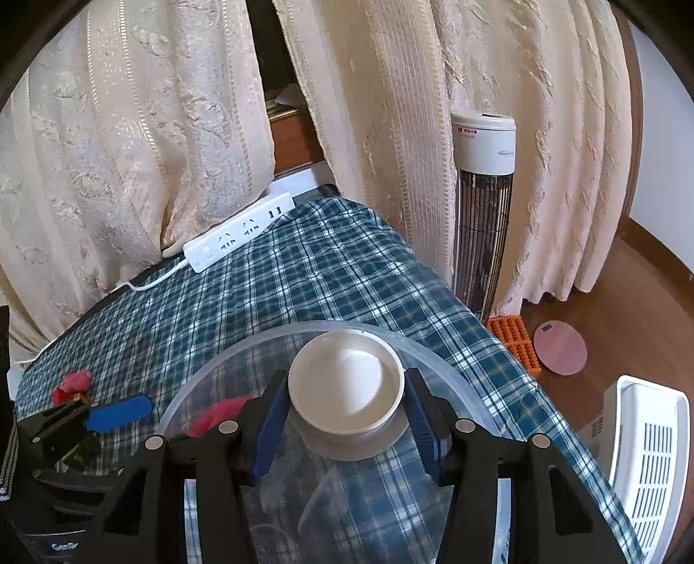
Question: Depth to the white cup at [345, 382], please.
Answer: 4.4 inches.

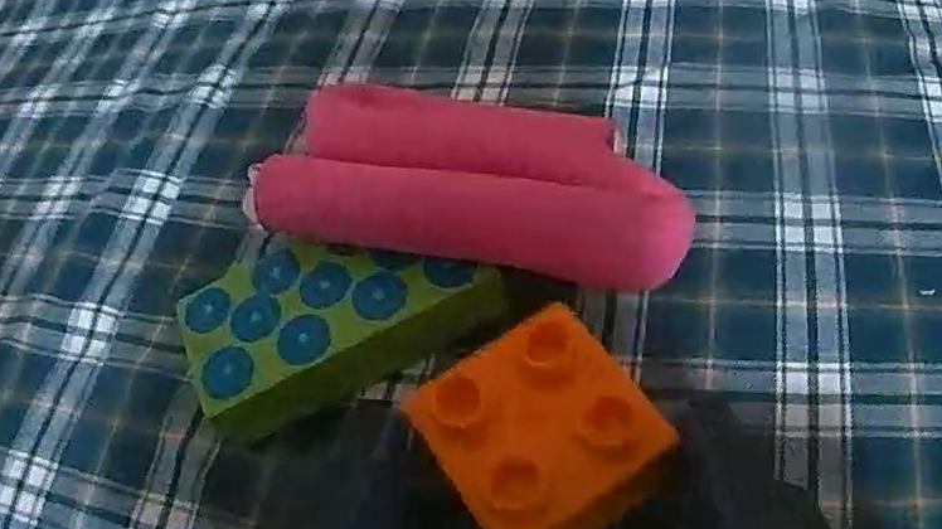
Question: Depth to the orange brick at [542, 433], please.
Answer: 4.4 inches.

